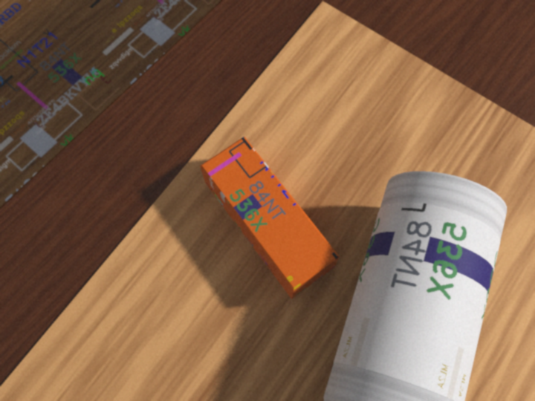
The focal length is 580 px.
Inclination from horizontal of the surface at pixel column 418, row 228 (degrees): 25
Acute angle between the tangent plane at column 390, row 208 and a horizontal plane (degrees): 62
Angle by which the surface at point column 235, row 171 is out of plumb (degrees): 90
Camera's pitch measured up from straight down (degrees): 19
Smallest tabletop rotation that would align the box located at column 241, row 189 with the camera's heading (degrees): 35
